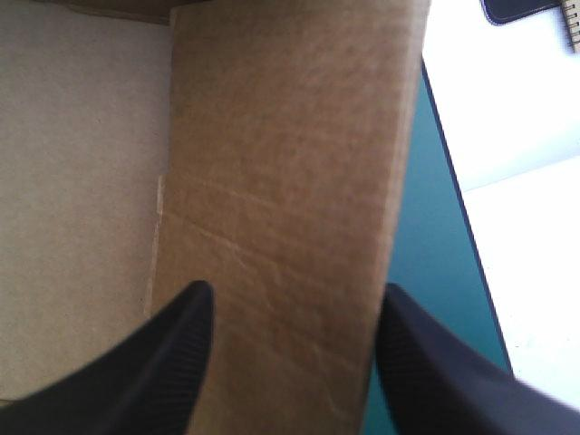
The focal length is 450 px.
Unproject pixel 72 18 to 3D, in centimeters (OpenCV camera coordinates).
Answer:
(-9.9, -8.1, 20.6)

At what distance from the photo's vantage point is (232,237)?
0.496ft

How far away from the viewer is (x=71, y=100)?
0.679 feet

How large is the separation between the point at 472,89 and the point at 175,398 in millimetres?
343

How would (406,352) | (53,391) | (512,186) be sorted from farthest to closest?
(512,186) > (406,352) > (53,391)

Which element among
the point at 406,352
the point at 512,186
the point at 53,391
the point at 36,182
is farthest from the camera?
the point at 512,186

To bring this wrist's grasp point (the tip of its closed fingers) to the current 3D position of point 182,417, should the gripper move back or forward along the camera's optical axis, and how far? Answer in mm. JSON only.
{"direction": "back", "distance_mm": 27}

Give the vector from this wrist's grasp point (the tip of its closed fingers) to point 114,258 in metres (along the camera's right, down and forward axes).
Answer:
(-0.085, -0.002, 0.093)

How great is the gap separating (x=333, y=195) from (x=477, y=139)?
0.940 feet

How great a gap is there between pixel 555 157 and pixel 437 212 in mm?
190

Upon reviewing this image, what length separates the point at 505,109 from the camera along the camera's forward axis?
1.186ft

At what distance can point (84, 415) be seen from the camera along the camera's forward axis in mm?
62

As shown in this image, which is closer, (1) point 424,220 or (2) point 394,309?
(2) point 394,309

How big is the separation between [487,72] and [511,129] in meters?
0.049

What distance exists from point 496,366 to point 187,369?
62 millimetres

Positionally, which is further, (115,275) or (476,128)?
(476,128)

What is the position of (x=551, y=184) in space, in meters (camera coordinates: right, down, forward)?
(0.198, -0.009, 0.340)

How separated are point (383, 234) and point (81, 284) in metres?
0.166

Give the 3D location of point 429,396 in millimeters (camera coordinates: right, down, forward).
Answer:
(25, 36, 81)

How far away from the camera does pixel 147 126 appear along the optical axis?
0.686ft

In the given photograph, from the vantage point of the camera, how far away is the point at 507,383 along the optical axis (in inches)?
2.96

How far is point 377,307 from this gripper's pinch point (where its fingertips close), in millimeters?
25

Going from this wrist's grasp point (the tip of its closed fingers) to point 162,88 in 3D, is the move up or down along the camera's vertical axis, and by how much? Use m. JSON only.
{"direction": "up", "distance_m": 0.082}

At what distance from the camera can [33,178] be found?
0.207m

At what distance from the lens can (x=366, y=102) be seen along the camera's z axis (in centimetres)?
11.0

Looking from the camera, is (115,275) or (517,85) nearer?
(115,275)

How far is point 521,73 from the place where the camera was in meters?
0.362
